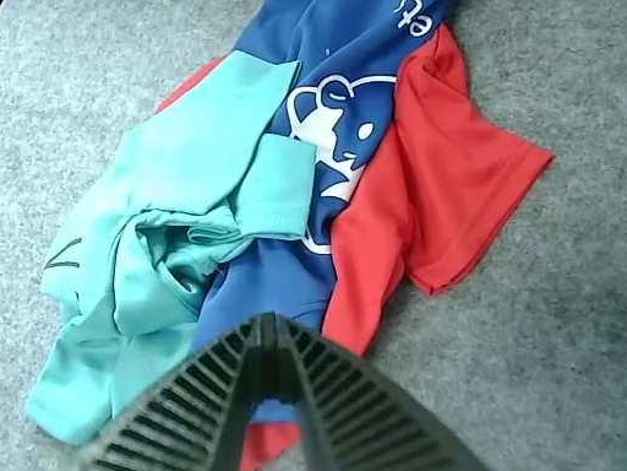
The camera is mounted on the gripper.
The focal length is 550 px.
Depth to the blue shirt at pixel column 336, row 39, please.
Approx. 32.7 cm.
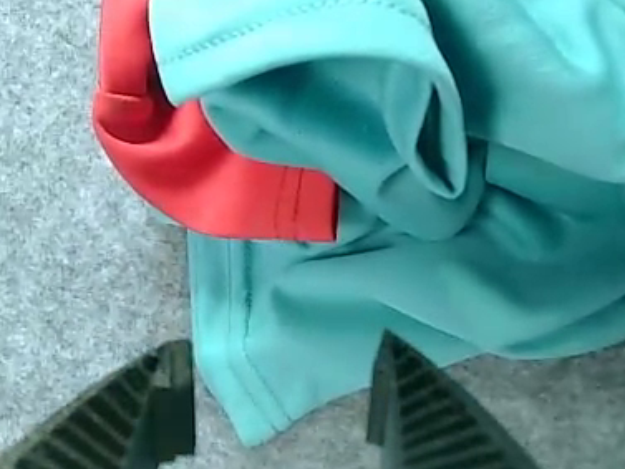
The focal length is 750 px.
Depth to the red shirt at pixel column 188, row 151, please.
Approx. 22.3 cm.
